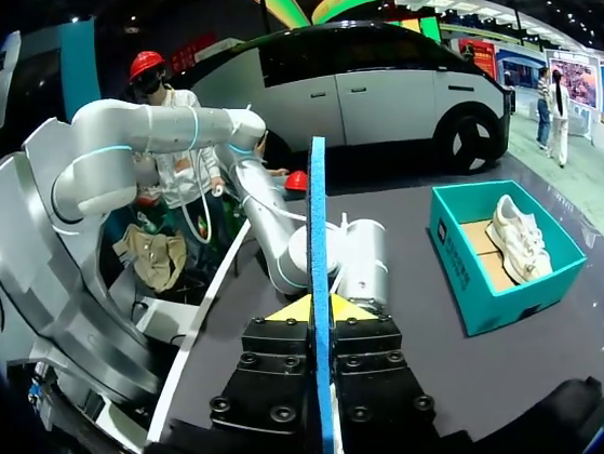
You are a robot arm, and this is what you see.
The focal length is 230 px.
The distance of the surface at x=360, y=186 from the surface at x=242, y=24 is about 5.07 metres.
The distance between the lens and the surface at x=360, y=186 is 2.49 metres.
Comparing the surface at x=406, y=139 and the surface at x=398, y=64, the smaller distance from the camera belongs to the surface at x=398, y=64.
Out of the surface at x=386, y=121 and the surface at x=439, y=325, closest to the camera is the surface at x=439, y=325.
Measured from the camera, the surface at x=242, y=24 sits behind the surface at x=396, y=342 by 3.69 metres.
